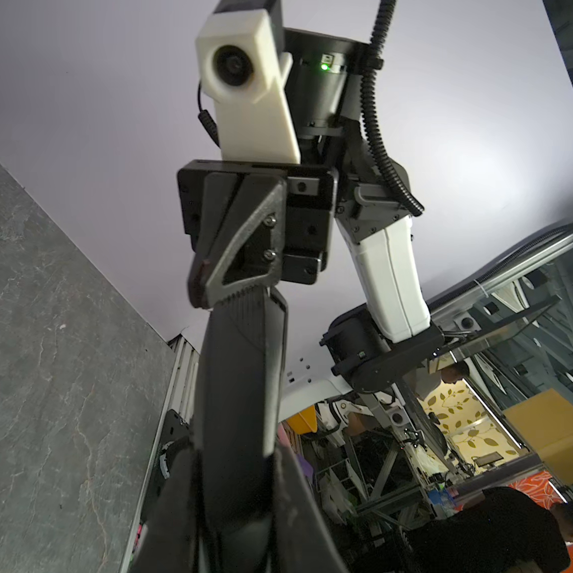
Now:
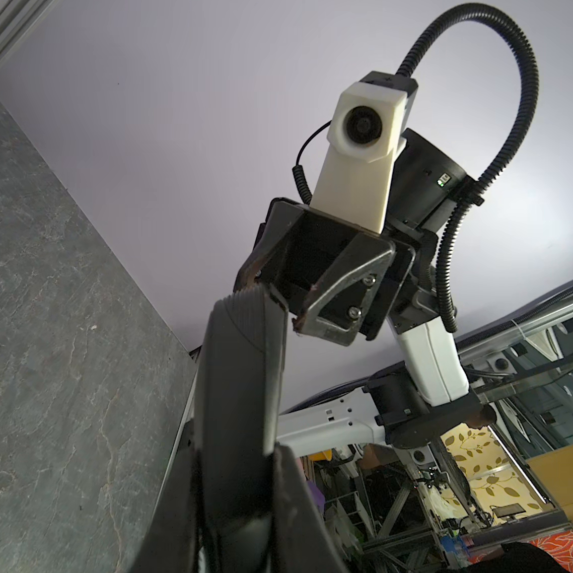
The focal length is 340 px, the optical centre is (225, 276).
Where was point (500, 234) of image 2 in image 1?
[459, 197]
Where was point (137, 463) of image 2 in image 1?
[118, 456]
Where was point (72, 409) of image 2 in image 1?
[44, 410]
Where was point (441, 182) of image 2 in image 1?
moved
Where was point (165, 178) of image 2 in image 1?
[125, 168]
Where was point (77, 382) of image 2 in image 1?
[48, 383]
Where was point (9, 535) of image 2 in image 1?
out of view
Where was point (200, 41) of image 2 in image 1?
[148, 22]
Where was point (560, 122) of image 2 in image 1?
[507, 83]
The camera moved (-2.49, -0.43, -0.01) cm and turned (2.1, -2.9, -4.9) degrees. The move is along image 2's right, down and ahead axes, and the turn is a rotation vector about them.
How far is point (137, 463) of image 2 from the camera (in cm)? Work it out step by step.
Same point in image 1: (118, 456)
Lens distortion: small, but non-square pixels can throw off triangulation
Depth by eye ≈ 51.2 cm
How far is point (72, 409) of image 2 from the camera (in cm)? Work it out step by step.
Same point in image 1: (44, 410)
Lens distortion: small, but non-square pixels can throw off triangulation
Depth by eye ≈ 46.0 cm
